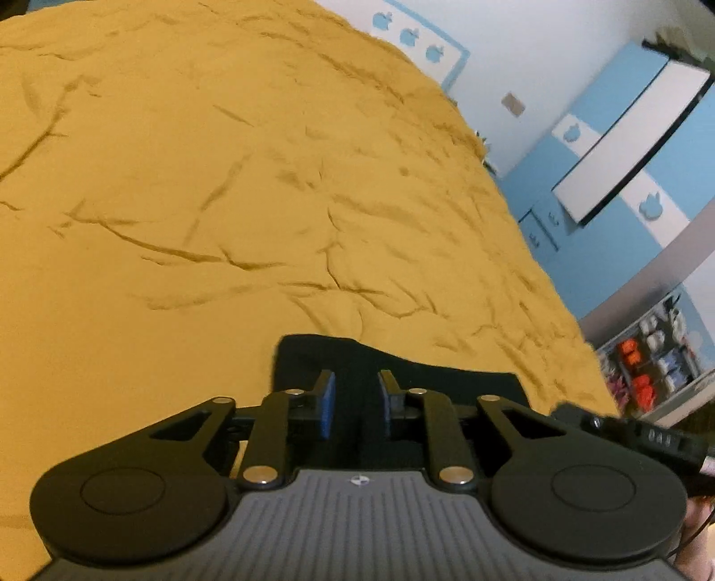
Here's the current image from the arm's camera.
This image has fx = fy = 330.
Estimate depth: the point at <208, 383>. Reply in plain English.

The depth of the point at <208, 383> is 16.1 centimeters.

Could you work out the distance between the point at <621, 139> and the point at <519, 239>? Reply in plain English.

The estimated distance from the point at <519, 239> to the point at <621, 139> is 128.0 centimeters.

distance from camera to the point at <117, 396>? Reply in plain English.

The distance between the camera and the point at <117, 396> comes out to 12.4 centimeters.

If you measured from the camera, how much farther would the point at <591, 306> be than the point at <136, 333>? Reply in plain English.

With the point at <136, 333> set to zero depth, the point at <591, 306> sits at 113.9 centimeters.

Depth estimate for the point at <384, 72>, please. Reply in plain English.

The distance between the camera and the point at <384, 72> comes out to 102.4 centimeters.

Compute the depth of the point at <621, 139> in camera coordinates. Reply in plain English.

Along the camera's viewing axis, the point at <621, 139> is 121.1 centimeters out.

